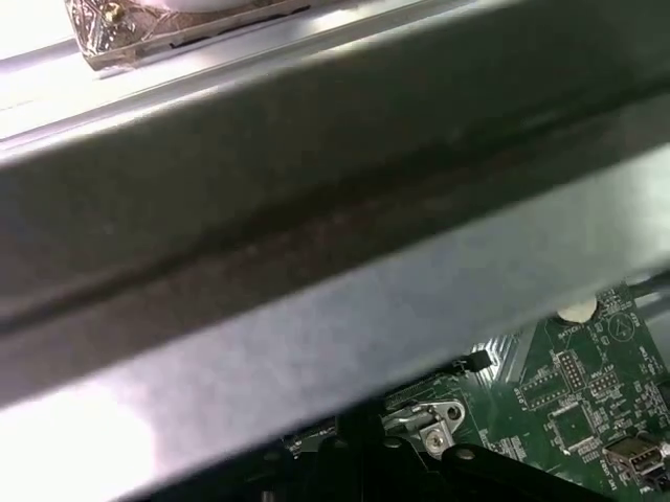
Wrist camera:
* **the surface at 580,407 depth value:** 0.18 m.
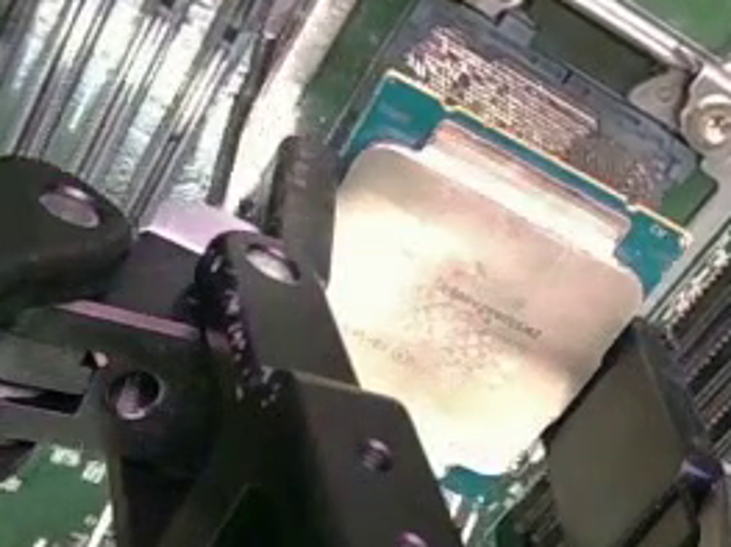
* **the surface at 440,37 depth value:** 0.17 m.
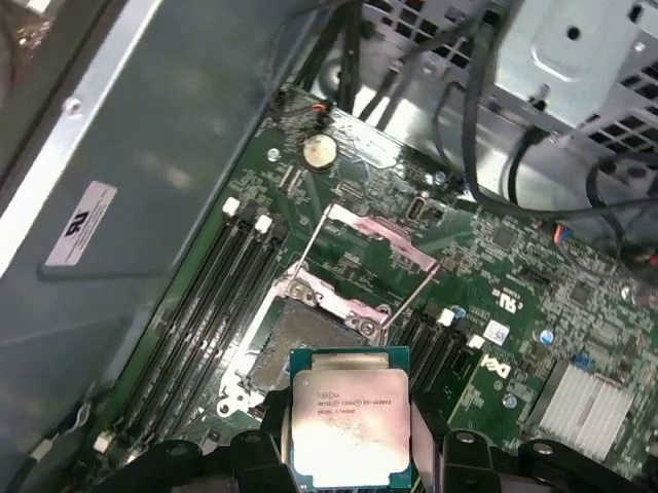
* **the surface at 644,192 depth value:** 0.27 m.
